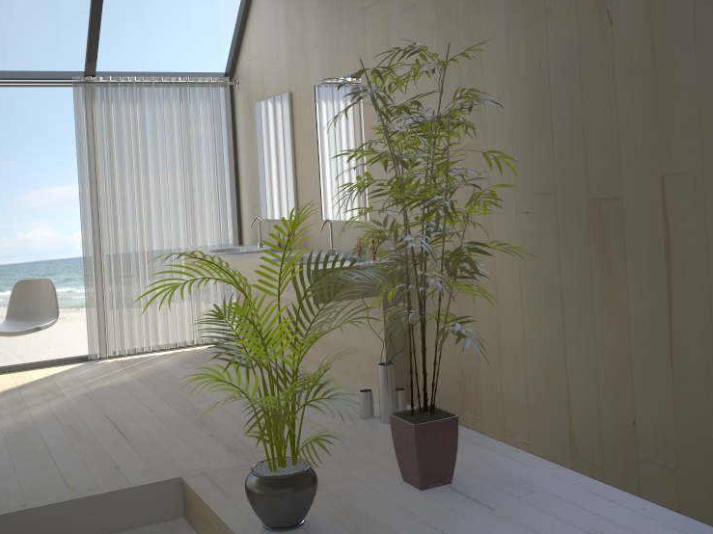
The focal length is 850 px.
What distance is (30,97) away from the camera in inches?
612

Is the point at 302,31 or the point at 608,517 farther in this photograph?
the point at 302,31

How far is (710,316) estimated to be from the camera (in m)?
2.81

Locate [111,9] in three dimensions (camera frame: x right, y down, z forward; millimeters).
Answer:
(-4657, -4890, 15840)

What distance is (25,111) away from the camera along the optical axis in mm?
15554

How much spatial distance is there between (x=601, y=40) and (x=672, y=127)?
1.54ft

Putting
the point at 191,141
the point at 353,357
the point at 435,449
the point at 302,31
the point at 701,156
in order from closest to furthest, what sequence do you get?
the point at 701,156 < the point at 435,449 < the point at 353,357 < the point at 302,31 < the point at 191,141

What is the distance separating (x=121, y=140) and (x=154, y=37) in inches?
417

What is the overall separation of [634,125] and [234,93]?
14.2ft

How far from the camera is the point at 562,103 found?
3.32 m

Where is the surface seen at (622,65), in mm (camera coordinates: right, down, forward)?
(956, -724, 3010)

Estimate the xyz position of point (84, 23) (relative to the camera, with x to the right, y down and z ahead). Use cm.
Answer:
(-513, -458, 1574)

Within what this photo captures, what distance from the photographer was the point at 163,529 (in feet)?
11.8

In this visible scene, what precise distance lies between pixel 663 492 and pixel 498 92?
1.72m

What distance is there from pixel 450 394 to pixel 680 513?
1.44 m

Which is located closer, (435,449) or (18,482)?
(435,449)

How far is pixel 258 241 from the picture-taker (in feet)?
21.5

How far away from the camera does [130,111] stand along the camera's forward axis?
6353 millimetres

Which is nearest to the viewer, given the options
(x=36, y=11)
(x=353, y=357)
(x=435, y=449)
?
(x=435, y=449)

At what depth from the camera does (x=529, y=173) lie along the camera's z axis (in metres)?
3.55

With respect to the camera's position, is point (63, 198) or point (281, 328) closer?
point (281, 328)

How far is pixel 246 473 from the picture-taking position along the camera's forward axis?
12.2 feet

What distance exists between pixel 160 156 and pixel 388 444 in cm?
340
